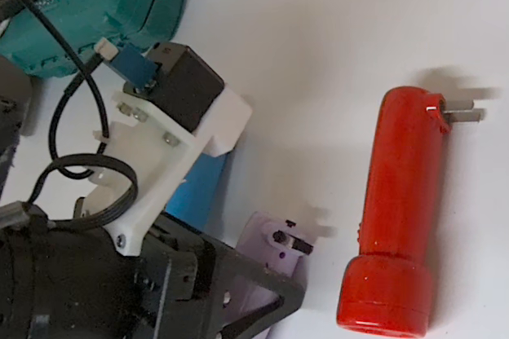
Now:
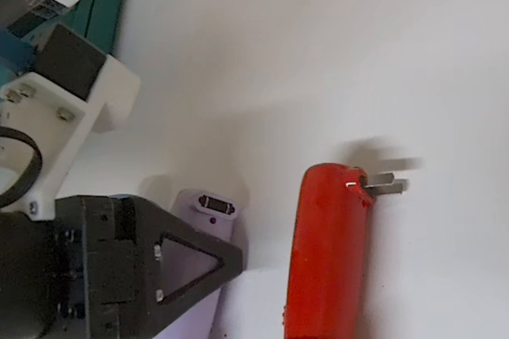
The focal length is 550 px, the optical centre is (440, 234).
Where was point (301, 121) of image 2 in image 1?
[379, 45]
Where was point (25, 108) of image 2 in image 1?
moved
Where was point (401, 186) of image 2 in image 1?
[479, 114]
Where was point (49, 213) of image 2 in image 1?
moved
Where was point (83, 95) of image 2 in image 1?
moved
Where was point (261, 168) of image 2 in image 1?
[335, 92]
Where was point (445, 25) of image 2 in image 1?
out of view
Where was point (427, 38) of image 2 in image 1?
out of view
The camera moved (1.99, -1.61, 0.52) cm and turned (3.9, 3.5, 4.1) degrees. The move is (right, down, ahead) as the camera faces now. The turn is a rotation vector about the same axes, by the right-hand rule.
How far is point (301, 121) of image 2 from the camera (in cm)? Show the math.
In image 1: (379, 45)
Lens distortion: small, but non-square pixels can throw off triangulation
Estimated depth ≈ 34.7 cm
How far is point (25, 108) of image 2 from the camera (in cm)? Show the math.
In image 1: it moved, so can't triangulate
Estimated depth ≈ 28.7 cm
